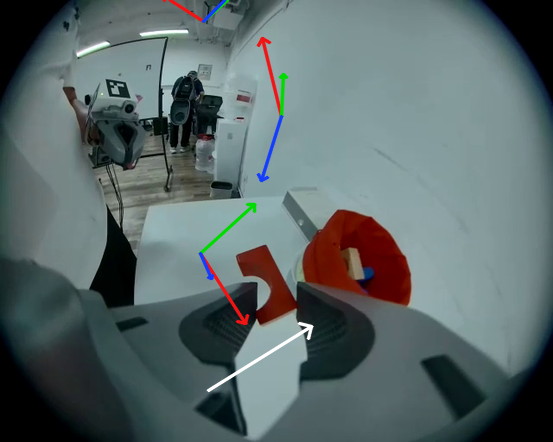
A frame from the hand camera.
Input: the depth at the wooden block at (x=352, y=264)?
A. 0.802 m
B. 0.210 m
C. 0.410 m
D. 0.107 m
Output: B
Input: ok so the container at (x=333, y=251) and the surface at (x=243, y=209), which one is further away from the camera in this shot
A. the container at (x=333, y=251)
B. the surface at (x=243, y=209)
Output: B
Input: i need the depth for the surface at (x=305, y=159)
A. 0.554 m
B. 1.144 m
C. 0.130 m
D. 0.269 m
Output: A
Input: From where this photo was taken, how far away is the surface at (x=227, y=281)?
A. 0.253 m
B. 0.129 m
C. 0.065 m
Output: A
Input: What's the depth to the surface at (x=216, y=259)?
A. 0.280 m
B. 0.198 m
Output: A
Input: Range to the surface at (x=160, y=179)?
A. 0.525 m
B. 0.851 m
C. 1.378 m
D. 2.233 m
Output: C
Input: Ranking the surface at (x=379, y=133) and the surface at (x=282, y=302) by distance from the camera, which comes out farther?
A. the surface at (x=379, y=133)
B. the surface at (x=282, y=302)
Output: A
